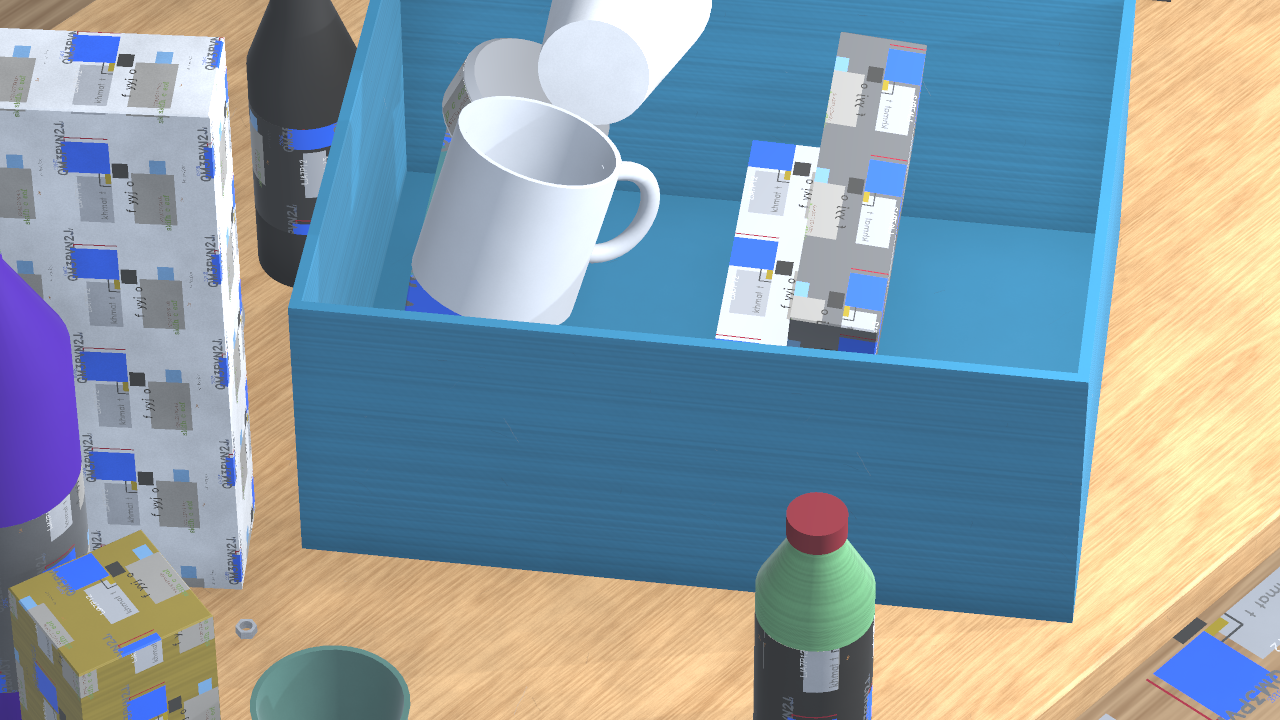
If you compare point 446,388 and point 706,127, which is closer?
point 446,388

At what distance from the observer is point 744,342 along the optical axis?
2977 mm

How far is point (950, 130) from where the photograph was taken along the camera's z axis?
3.25 meters

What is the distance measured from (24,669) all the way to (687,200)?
54.6 centimetres

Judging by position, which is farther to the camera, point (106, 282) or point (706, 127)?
point (706, 127)

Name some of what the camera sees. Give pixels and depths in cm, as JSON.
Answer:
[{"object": "bottle", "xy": [814, 620], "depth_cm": 291.3}, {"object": "cup", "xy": [614, 52], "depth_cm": 309.4}]

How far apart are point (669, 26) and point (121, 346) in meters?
0.35

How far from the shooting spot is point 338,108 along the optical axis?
317.7cm

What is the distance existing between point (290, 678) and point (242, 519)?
0.482ft

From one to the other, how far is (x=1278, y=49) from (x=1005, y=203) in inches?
8.75

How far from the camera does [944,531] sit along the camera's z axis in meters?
3.04

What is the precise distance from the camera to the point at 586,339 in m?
2.98

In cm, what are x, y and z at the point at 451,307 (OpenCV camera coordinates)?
(-9.6, -2.7, 305.4)

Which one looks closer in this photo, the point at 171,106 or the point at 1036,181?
the point at 171,106

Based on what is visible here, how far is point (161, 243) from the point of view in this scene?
2928 millimetres

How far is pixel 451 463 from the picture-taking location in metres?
3.06

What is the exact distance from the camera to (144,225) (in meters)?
2.92

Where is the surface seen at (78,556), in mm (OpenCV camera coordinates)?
(-276, 97, 2956)
